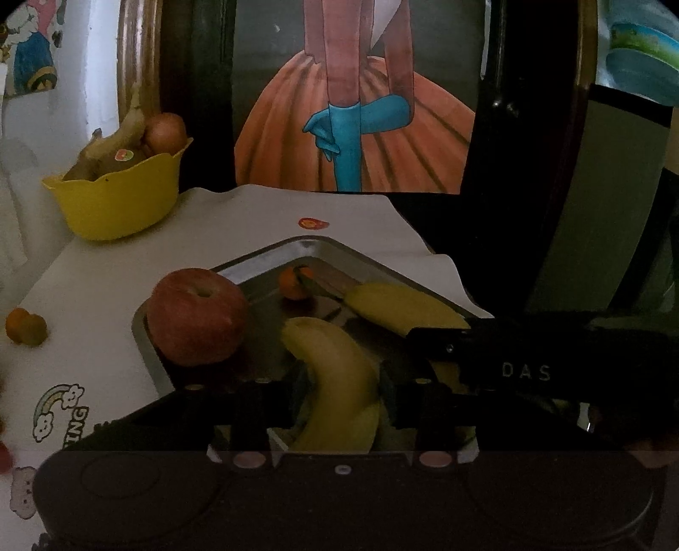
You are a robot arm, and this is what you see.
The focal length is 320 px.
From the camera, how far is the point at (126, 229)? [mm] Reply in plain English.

Approximately 322 millimetres.

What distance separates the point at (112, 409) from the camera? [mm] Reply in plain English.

Around 158 millimetres.

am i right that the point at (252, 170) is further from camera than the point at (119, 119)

Yes

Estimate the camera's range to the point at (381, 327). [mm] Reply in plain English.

240 millimetres, roughly.

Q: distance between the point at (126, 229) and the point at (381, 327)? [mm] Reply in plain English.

I get 325 millimetres.

